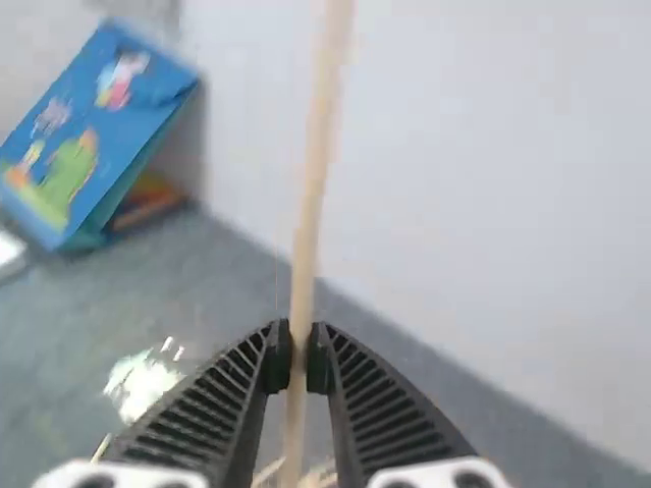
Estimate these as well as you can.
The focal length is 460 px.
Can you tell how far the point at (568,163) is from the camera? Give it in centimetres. About 39.1 cm from the camera.
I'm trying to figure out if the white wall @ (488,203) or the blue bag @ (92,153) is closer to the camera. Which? The white wall sits closer.
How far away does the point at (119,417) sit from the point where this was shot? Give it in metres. Its depth is about 0.417 m.
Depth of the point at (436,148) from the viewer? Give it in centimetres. The depth is 45.3 cm.
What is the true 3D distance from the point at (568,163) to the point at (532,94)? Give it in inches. 2.6 in
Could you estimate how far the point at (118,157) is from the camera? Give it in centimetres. 58.9 cm, roughly.
